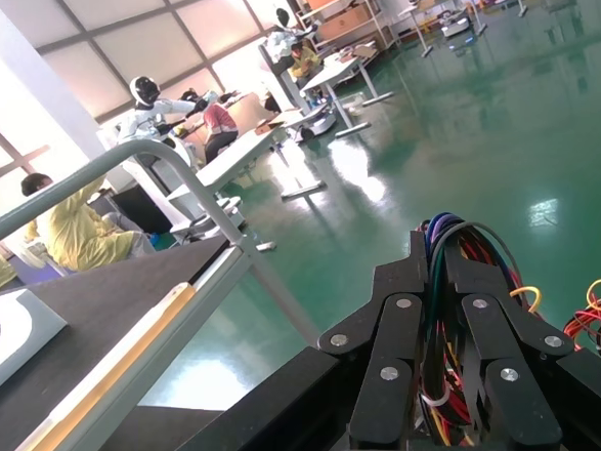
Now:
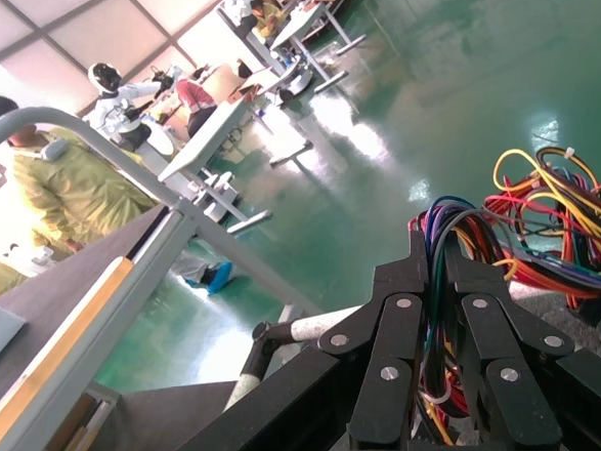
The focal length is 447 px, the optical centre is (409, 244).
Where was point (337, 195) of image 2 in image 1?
[343, 241]
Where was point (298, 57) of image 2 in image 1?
[324, 101]
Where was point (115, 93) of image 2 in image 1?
[150, 106]
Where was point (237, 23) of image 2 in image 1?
[275, 60]
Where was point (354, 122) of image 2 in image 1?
[369, 174]
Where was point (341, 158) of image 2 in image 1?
[350, 205]
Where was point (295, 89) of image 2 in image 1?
[317, 130]
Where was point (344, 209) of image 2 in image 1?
[349, 254]
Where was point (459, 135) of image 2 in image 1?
[471, 204]
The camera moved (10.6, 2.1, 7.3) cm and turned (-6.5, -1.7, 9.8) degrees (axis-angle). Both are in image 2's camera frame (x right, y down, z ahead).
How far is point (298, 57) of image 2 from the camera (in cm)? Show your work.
Match in image 1: (324, 101)
Lens distortion: small
With the camera's turn undone = (324, 101) rotated by (6.5, 1.7, -9.8) degrees = (306, 60)
Disparity in x = 306 − 298 = 8 px, too small to triangulate
Estimated depth ≈ 548.8 cm
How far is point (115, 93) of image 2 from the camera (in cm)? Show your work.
Match in image 1: (150, 106)
Lens distortion: small
With the camera's turn undone = (150, 106) rotated by (6.5, 1.7, -9.8) degrees = (134, 98)
Disparity in x = 134 − 115 = 19 px
Pixels from centre = 134 − 409 = -275 px
Depth = (focal length × move right − pixels from centre × move ahead) / disparity = (447 × 10.6 − (-275) × 7.3) / 19 = (4738.2 − (-2007.5)) / 19 = 6745.7 / 19 = 355.0 cm
